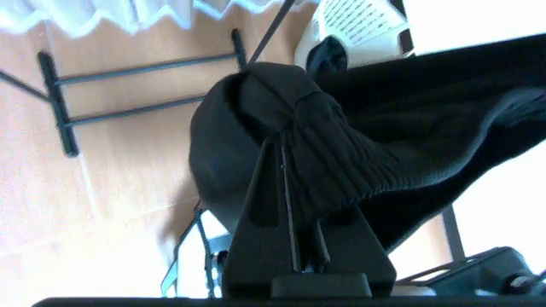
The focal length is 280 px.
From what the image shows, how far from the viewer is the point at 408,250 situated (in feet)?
4.809

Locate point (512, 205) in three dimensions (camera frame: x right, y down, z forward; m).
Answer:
(1.085, 0.242, 1.252)

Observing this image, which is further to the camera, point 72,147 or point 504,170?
point 504,170

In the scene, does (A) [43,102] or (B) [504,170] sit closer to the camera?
(A) [43,102]

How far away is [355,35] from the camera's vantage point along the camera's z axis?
1.346m

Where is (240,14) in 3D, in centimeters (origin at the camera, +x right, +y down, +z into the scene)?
(-14.8, -64.2, 129.7)

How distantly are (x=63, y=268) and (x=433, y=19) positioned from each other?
1.917m

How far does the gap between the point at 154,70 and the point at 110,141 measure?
1.117 feet

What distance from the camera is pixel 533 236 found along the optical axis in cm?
121.6

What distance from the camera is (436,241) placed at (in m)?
1.525

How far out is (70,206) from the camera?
1.035 meters

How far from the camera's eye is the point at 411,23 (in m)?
1.464

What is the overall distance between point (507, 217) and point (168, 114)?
1.600 m

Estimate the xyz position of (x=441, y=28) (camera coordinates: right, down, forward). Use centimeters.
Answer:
(81.0, -59.0, 132.9)

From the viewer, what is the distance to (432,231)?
1.524 m

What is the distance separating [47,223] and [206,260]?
0.617 meters

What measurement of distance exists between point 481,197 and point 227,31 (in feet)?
4.806

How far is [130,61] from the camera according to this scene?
3.745ft

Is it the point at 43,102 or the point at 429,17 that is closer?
the point at 43,102

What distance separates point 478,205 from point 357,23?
108.6cm

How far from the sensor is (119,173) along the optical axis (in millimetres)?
1093
